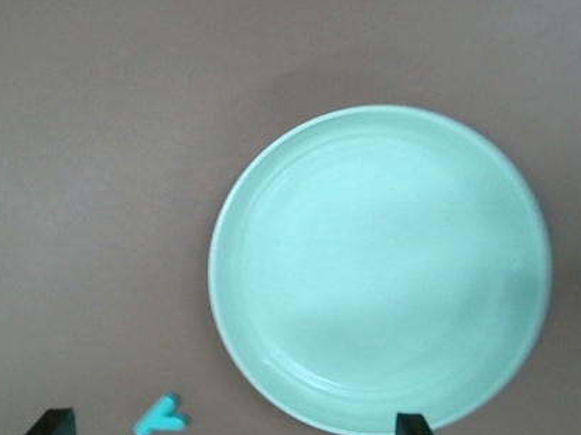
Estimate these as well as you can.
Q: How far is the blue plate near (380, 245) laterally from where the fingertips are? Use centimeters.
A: right 8
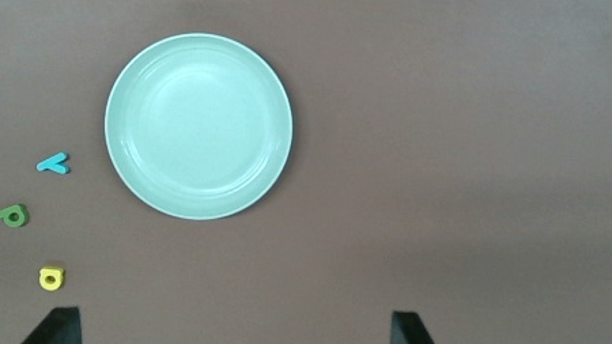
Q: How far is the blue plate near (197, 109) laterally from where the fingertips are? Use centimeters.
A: left 7
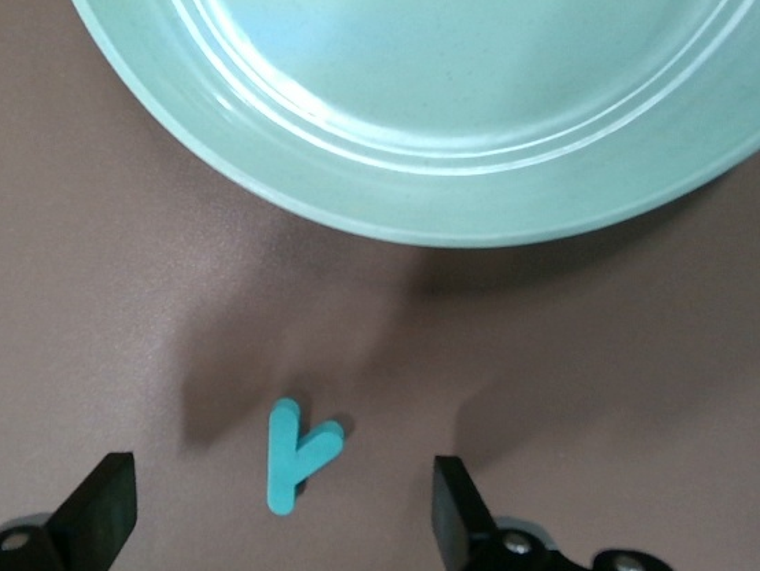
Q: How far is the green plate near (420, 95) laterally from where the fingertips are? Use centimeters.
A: right 4
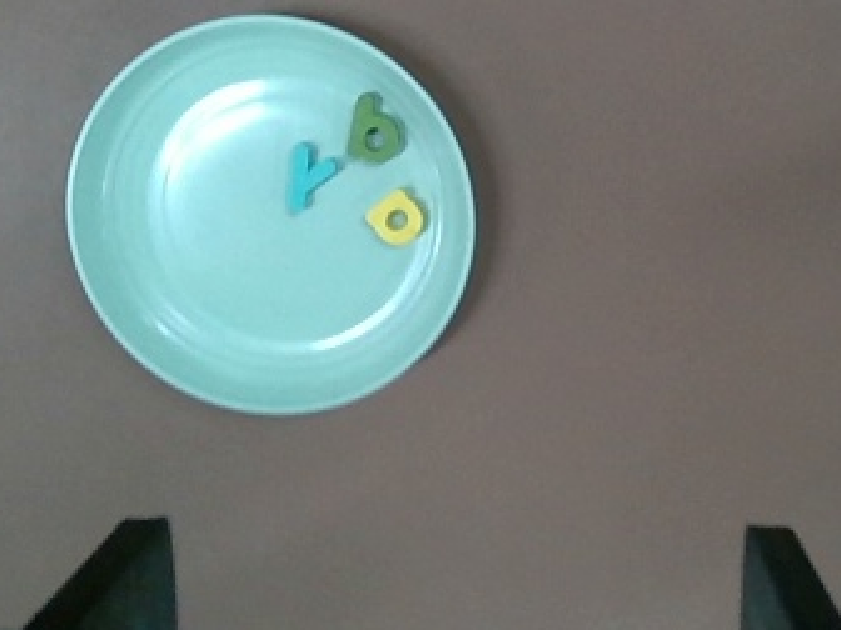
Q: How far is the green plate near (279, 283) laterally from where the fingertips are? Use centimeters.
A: left 12
